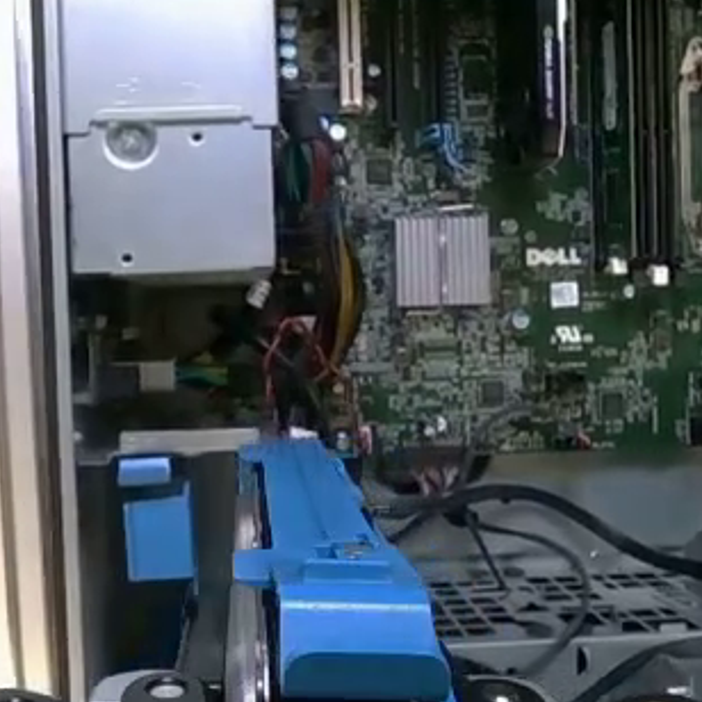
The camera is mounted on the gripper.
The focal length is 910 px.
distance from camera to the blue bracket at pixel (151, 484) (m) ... 0.294
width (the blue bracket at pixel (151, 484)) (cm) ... 2.1
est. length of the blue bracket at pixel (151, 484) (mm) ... 40
